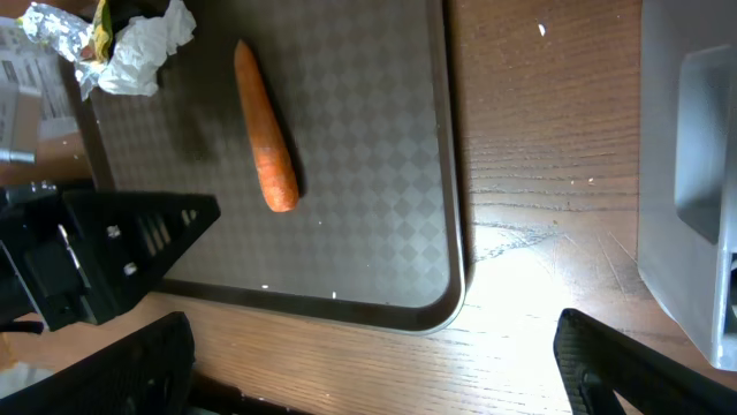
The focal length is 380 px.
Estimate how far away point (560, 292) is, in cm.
24.5
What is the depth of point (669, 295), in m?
0.179
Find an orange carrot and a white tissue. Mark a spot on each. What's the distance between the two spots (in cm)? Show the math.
Orange carrot: at (278, 179), depth ~ 29.6 cm
White tissue: at (150, 40), depth ~ 31.5 cm
Gap in the image plane ~ 16.5 cm
Depth gap = 31.5 - 29.6 = 1.9 cm
Straight-line distance = sqrt(gap in the image plane**2 + depth gap**2) = sqrt(16.5**2 + 1.9**2) = 16.6 cm
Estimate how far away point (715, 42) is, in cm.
12.9
